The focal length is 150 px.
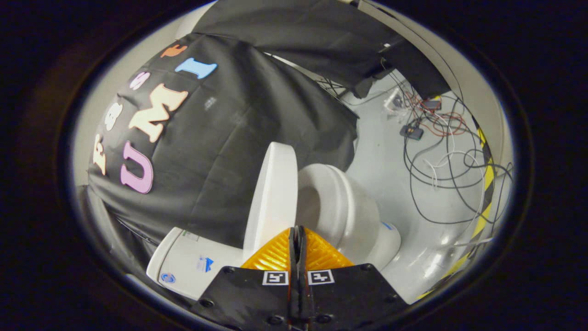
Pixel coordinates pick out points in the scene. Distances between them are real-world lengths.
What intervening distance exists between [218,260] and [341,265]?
0.476 meters

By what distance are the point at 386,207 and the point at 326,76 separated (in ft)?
3.457

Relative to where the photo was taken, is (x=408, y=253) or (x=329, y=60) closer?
(x=408, y=253)

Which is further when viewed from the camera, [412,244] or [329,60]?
[329,60]

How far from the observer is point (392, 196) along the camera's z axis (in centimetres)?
48.7

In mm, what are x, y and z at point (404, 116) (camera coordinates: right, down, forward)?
(523, -307, 555)

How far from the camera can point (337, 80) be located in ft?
2.947

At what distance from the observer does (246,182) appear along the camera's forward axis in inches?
29.60

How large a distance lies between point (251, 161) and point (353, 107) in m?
0.970

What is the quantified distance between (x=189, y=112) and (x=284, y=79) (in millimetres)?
595

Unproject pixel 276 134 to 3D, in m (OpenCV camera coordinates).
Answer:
(-0.110, -0.229, 0.782)

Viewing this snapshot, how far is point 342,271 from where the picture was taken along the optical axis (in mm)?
66

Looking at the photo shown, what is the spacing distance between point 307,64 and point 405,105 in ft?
2.444

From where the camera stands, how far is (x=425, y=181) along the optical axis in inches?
14.80

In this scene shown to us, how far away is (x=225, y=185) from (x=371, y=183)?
0.709 meters

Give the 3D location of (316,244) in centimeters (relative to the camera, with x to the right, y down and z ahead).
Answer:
(1.6, 6.9, 11.1)

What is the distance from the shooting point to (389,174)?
21.63 inches

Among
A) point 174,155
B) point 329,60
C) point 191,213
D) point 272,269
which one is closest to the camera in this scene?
point 272,269

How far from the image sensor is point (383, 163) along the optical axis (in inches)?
23.93

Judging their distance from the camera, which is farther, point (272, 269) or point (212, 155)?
point (212, 155)

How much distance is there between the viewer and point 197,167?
2.085ft

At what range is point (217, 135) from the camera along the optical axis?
0.654 metres

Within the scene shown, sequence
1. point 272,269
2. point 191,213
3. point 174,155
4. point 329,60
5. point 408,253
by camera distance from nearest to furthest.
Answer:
point 272,269
point 408,253
point 174,155
point 191,213
point 329,60
